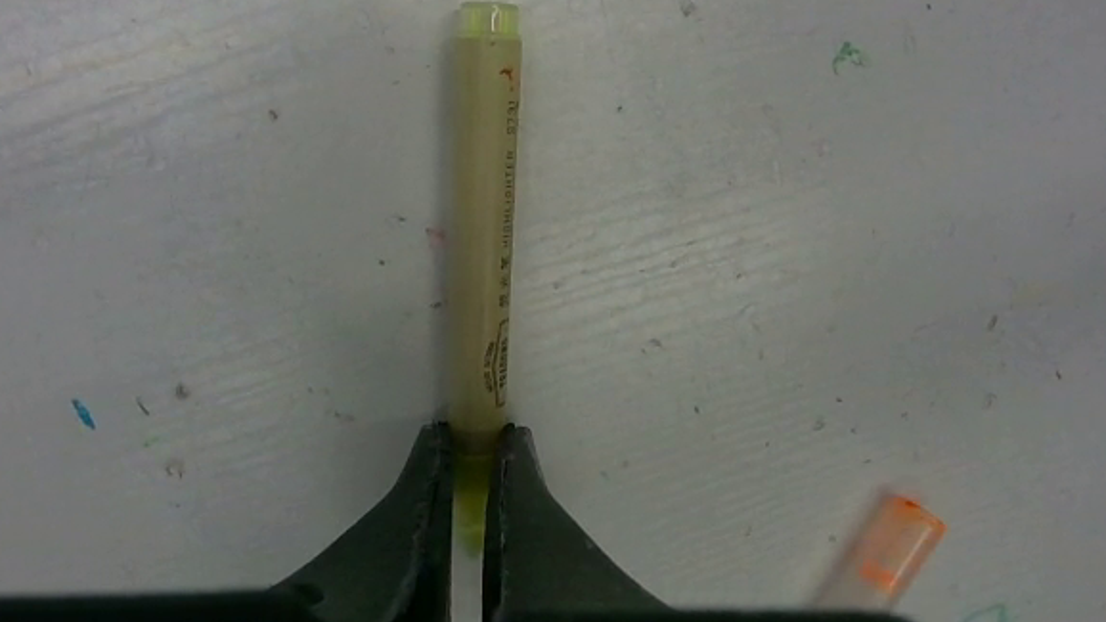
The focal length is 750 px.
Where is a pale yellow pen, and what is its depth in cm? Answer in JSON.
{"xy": [486, 43], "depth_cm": 12.2}
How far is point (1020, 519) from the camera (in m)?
0.182
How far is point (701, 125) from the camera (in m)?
0.140
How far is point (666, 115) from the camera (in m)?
0.139
